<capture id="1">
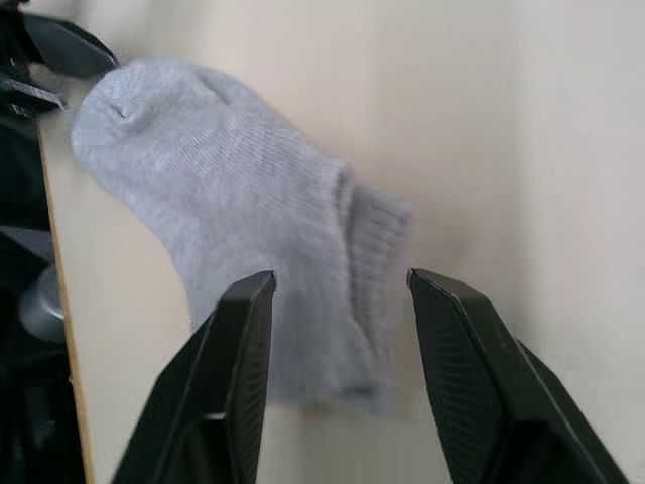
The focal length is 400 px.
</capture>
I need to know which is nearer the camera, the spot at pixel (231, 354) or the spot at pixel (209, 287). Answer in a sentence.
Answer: Checking the spot at pixel (231, 354) against the spot at pixel (209, 287), the one with less depth is the spot at pixel (231, 354).
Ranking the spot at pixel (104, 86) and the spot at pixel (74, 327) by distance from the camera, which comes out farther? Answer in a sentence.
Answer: Of the pair the spot at pixel (104, 86) and the spot at pixel (74, 327), the one farther out is the spot at pixel (74, 327).
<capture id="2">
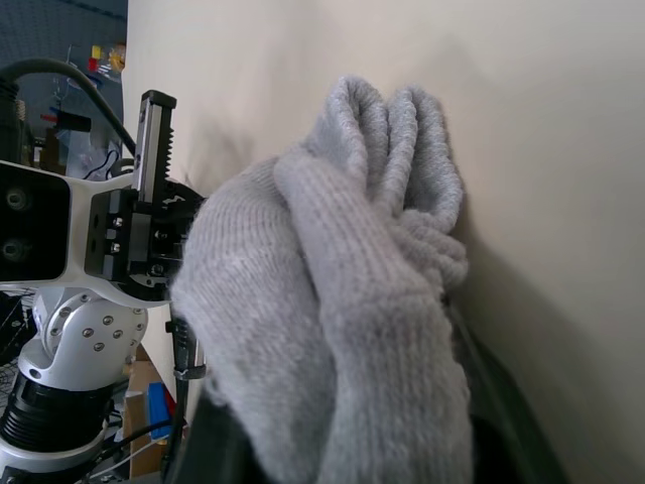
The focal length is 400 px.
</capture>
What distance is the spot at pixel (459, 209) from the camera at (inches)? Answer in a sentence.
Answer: The camera's distance to the spot at pixel (459, 209) comes out to 3.6 inches.
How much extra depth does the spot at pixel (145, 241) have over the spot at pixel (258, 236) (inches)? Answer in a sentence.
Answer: Along the depth axis, the spot at pixel (145, 241) lies beyond the spot at pixel (258, 236) by 4.5 inches.
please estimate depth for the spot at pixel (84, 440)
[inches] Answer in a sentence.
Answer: The spot at pixel (84, 440) appears at a camera distance of 11.2 inches.
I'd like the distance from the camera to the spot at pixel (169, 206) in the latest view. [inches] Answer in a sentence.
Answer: The camera sees the spot at pixel (169, 206) in the latest view at a depth of 7.3 inches.
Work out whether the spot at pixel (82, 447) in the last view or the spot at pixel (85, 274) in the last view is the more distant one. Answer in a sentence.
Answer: Of the spot at pixel (82, 447) in the last view and the spot at pixel (85, 274) in the last view, the one farther from the camera is the spot at pixel (82, 447) in the last view.
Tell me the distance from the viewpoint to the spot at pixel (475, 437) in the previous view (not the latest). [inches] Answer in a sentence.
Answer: The depth of the spot at pixel (475, 437) in the previous view (not the latest) is 2.5 inches.
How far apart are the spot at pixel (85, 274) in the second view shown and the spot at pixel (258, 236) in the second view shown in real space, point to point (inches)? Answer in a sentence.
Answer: distance from the spot at pixel (85, 274) in the second view shown to the spot at pixel (258, 236) in the second view shown is roughly 6.6 inches
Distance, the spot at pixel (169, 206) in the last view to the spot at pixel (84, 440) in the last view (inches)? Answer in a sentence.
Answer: The spot at pixel (169, 206) in the last view and the spot at pixel (84, 440) in the last view are 8.5 inches apart.
